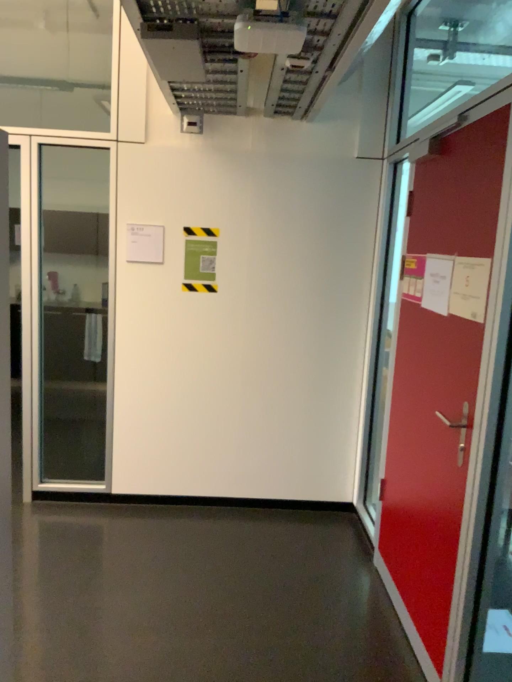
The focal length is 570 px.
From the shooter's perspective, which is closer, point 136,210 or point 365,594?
point 365,594

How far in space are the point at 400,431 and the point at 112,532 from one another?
5.43 feet

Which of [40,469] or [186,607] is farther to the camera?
[40,469]

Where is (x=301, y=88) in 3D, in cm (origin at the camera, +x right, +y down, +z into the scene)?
(21, -110, 255)

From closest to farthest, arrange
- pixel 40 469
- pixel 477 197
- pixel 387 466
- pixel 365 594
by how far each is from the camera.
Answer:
pixel 477 197, pixel 365 594, pixel 387 466, pixel 40 469

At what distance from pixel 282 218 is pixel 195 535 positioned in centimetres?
185

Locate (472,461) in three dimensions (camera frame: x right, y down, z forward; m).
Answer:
(0.71, 0.41, 1.86)

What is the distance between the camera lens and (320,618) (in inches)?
98.7

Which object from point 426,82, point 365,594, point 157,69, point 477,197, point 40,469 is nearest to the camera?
point 477,197

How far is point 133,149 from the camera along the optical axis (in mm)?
3197

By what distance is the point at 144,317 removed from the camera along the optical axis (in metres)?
3.34

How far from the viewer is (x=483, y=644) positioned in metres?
2.20

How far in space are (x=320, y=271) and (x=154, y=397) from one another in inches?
48.5

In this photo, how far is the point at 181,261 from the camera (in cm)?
330

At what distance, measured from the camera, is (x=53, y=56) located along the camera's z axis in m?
3.93

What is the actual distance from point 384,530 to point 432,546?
698 mm

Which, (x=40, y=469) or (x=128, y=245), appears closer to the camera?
(x=128, y=245)

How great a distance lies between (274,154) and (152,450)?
189 centimetres

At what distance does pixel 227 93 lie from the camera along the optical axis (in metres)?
2.61

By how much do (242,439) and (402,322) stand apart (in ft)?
4.24

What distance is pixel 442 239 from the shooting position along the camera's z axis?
7.46 ft

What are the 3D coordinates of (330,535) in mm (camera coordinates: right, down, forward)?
(431, 1150, 3248)

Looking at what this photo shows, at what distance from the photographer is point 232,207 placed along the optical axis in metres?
3.27
